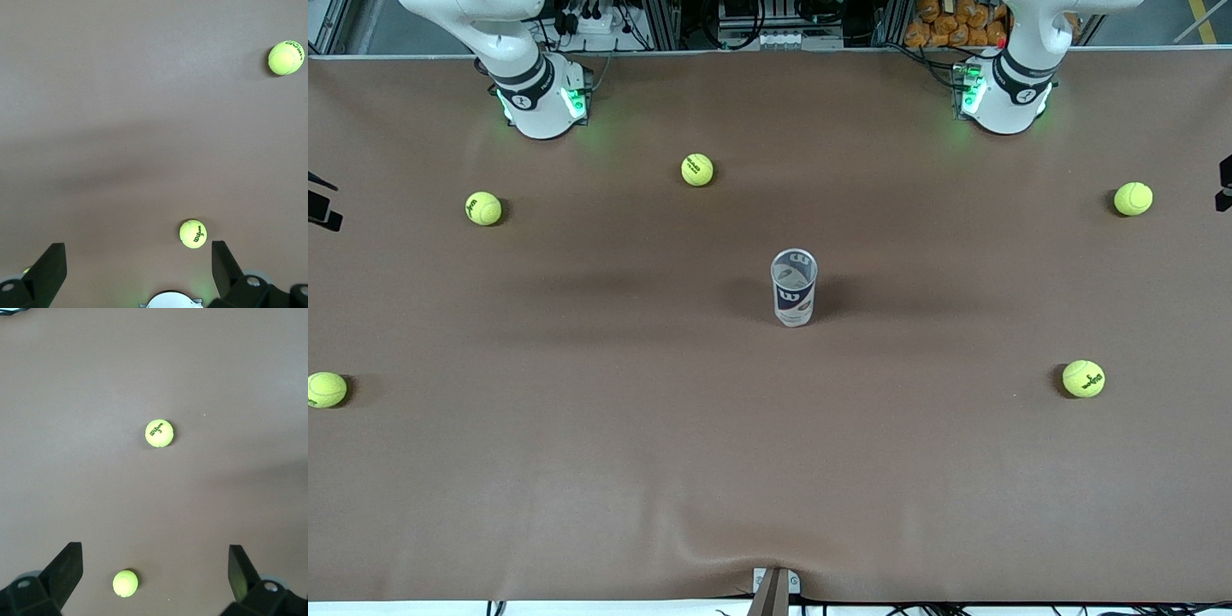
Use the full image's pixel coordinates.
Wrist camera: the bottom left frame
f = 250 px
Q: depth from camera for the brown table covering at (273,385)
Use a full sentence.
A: The brown table covering at (273,385) sits 597 mm from the camera.
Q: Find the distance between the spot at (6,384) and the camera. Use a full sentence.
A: In this image, the depth of the spot at (6,384) is roughly 685 mm.
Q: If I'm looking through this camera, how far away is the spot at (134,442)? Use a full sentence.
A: The camera sees the spot at (134,442) at a depth of 660 mm.
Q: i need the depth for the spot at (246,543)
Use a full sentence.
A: Along the camera's viewing axis, the spot at (246,543) is 655 mm out.
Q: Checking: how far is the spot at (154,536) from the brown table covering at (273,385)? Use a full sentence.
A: From the spot at (154,536) to the brown table covering at (273,385) it is 502 mm.
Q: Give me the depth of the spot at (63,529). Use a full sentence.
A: The depth of the spot at (63,529) is 719 mm.
